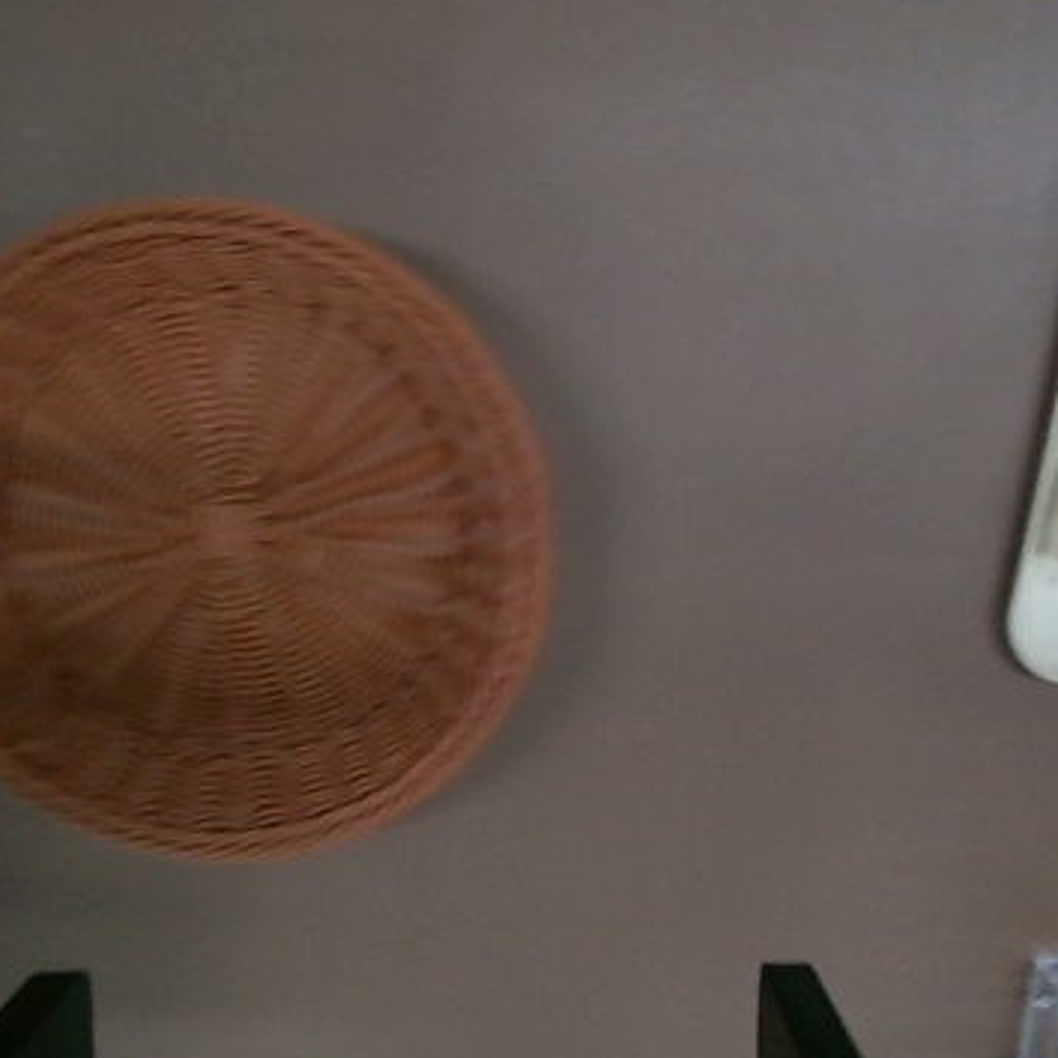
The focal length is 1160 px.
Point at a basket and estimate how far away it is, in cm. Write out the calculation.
Location: (207, 512)
Endpoints: (146, 848), (274, 209)
Size in the image = sqrt((274 - 146)^2 + (848 - 209)^2) = 652 px
Actual size ≈ 28.0 cm
Distance from the camera = focal length * actual size / size in the image = 1160 * 28.0 / 652 = 49.8 cm
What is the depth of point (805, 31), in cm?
52.1
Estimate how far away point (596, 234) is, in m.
0.53
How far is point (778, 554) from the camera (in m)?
0.56
